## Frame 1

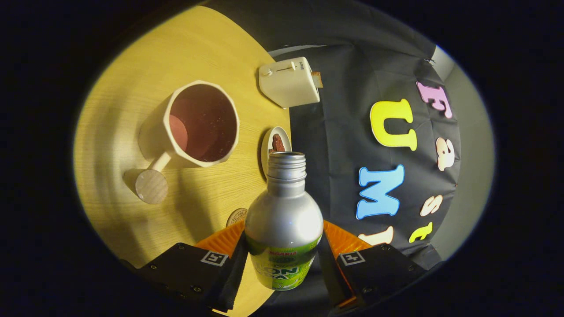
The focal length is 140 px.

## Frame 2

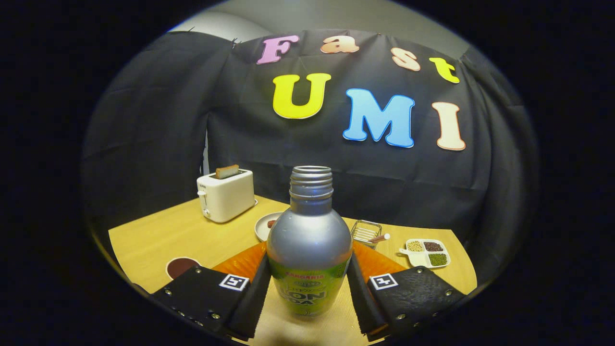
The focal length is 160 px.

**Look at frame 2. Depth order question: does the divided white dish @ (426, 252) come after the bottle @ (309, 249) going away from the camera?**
Yes.

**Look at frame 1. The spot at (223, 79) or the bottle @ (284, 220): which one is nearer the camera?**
The bottle @ (284, 220).

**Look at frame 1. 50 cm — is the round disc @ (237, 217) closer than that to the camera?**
Yes.

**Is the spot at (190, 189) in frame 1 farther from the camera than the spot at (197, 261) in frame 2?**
No.

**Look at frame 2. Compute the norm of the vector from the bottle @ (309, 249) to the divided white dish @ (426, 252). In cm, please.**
47.3 cm.

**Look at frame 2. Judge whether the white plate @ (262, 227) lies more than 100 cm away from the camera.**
No.

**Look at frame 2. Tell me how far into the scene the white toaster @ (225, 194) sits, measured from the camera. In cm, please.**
47.9 cm.

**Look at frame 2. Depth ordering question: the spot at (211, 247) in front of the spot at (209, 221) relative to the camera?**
Yes.

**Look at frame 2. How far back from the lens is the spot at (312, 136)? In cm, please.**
72.0 cm.

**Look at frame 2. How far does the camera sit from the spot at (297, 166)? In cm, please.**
76.6 cm.

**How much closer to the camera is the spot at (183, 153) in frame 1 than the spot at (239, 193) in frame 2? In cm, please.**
47.3 cm.

